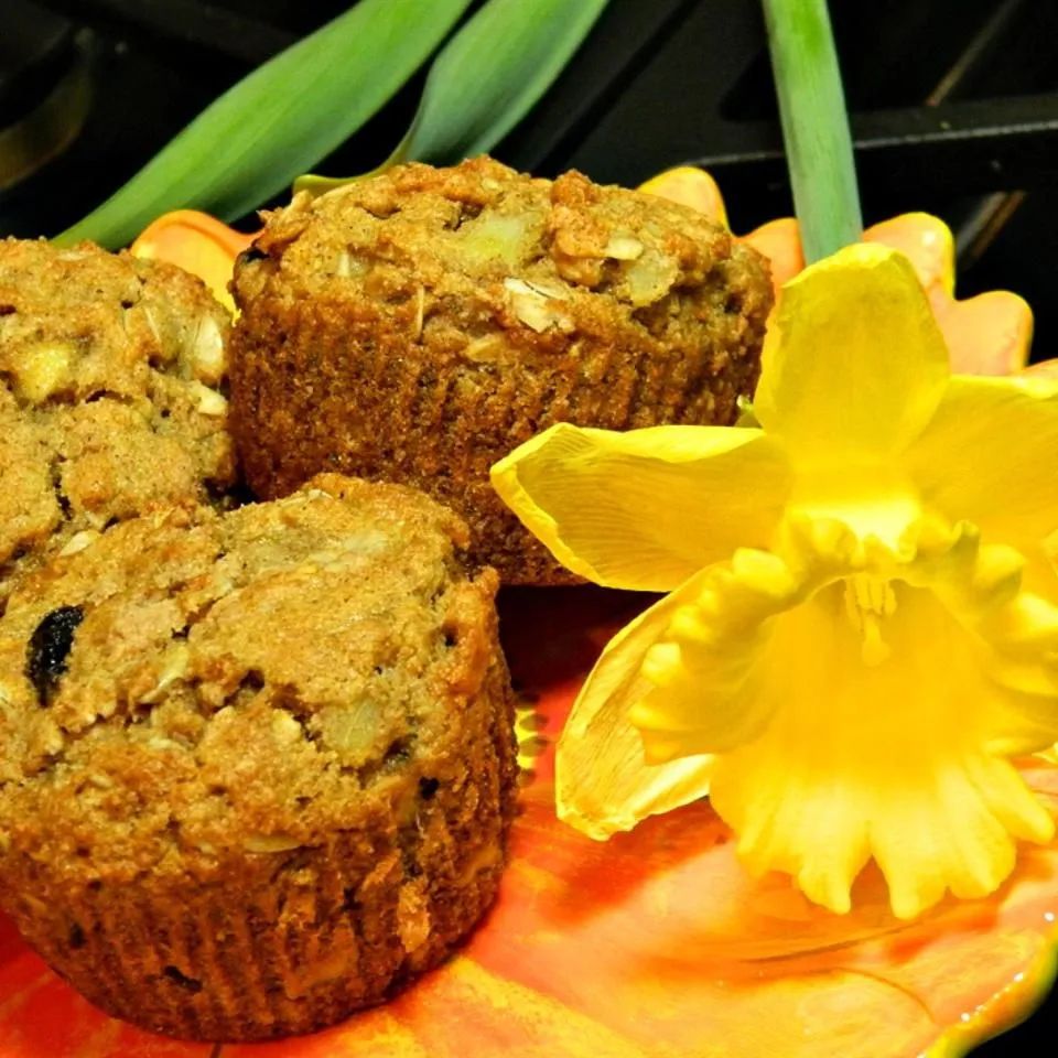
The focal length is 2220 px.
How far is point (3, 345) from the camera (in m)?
0.303
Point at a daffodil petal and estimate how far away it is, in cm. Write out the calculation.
Position in the image: (644, 498)
Opposite edges: (503, 498), (785, 498)
Size in pixels = 785 − 503 = 282 px
Physical size ≈ 3.3 cm
Distance = focal length × physical size ÷ size in pixels = 2220 × 3.3 ÷ 282 = 26.0 cm
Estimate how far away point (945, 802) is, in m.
0.260
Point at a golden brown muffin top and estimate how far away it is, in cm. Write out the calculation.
Position in the image: (492, 241)
Opposite edges: (267, 233), (756, 255)
Size in pixels = √((756 − 267)² + (255 − 233)²) = 489 px
Physical size ≈ 6.5 cm
Distance = focal length × physical size ÷ size in pixels = 2220 × 6.5 ÷ 489 = 29.5 cm
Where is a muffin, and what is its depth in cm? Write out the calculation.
Position in the image: (483, 334)
Opposite edges: (231, 360), (769, 299)
Size in pixels = √((769 − 231)² + (360 − 299)²) = 541 px
Physical size ≈ 7.1 cm
Distance = focal length × physical size ÷ size in pixels = 2220 × 7.1 ÷ 541 = 29.1 cm
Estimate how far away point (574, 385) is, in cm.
28.6
